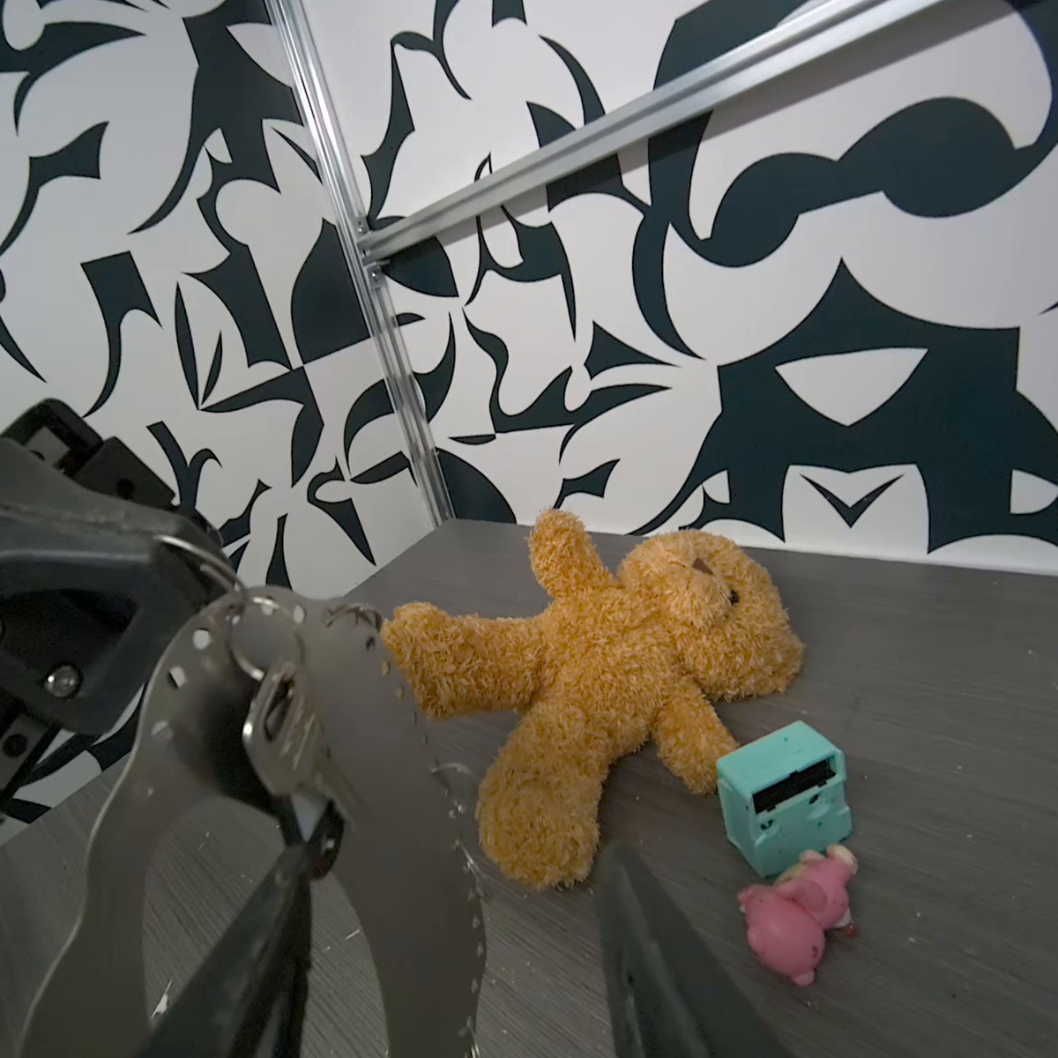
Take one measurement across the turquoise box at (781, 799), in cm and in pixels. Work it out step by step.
Real size: about 7.2 cm
Edge pixels: (724, 828), (844, 768)
Size in the image = sqrt((844 - 724)^2 + (828 - 768)^2) = 134 px
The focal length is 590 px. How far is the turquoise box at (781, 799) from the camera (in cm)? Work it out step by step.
Depth = focal length * real size / size in the image = 590 * 7.2 / 134 = 31.7 cm
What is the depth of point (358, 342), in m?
0.911
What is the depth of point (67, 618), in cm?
15.3
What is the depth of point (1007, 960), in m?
0.269
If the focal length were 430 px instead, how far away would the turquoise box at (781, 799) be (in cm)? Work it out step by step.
Depth = focal length * real size / size in the image = 430 * 7.2 / 134 = 23.1 cm
